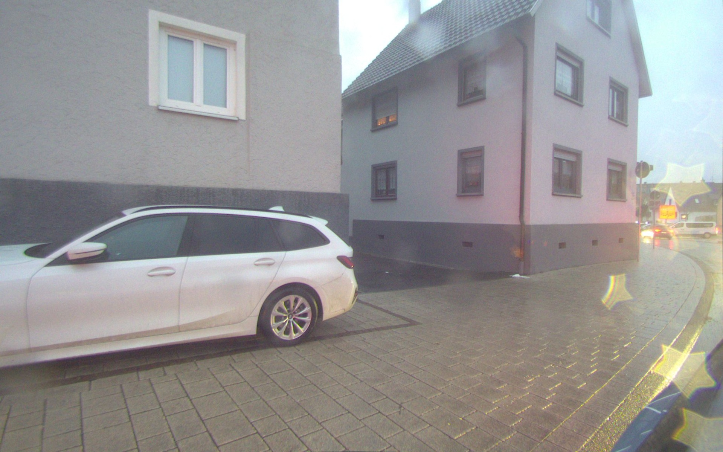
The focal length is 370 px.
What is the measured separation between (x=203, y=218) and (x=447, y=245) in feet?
31.6

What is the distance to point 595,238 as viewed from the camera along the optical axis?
41.2ft

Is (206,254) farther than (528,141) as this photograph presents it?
No

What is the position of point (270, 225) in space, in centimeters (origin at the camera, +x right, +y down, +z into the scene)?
(-93, 4, 405)

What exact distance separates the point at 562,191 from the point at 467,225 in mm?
2797

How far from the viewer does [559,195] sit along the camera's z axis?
10.8 meters

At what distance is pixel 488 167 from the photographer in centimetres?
1104

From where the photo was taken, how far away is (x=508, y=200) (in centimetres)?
1055

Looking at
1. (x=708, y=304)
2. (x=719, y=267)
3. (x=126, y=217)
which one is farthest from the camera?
(x=719, y=267)

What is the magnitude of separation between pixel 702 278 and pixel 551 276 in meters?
4.41

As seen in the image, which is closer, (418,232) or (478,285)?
(478,285)

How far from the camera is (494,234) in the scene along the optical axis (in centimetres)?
1080

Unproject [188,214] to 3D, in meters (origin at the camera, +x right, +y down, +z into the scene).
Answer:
(-1.68, -0.07, 3.74)

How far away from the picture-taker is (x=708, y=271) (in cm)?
1188

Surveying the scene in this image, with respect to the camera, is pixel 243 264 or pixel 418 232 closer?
pixel 243 264

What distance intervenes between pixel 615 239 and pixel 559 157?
436cm

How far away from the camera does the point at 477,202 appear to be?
1141 cm

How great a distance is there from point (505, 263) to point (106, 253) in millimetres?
9689

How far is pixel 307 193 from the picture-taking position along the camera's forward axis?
641 cm

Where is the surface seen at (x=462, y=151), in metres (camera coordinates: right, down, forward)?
(3.38, -2.13, 11.88)

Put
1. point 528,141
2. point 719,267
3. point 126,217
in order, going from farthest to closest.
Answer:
point 719,267 → point 528,141 → point 126,217

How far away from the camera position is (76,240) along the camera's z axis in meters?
3.11

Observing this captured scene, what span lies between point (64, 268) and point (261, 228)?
5.55 feet
